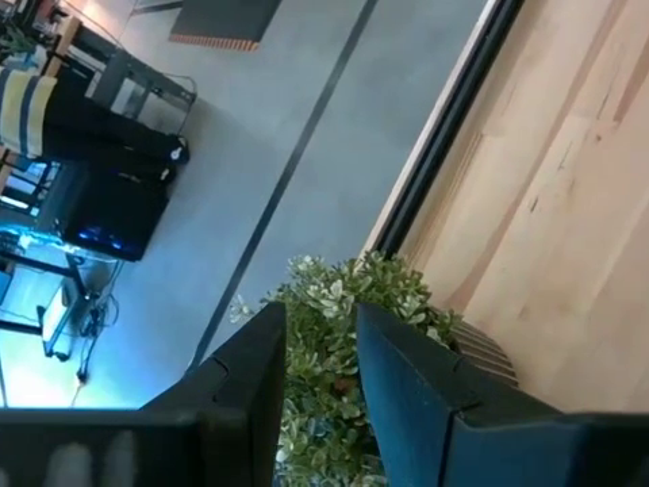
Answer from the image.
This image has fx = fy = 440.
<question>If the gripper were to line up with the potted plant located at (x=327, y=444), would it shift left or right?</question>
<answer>Right.</answer>
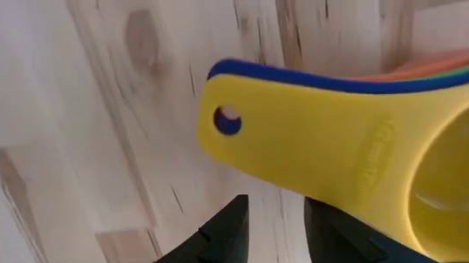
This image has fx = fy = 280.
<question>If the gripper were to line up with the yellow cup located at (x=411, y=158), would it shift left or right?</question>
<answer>Right.</answer>
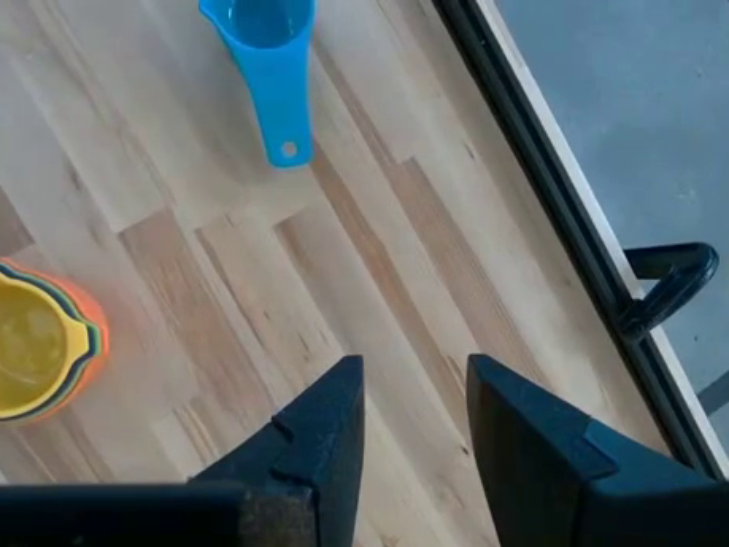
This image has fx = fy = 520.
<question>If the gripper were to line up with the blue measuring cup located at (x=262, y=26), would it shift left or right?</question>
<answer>Left.</answer>
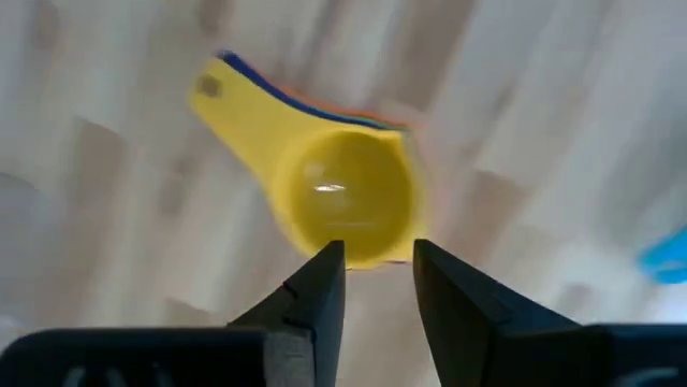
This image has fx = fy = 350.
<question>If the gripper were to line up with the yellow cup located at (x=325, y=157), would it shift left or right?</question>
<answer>Left.</answer>
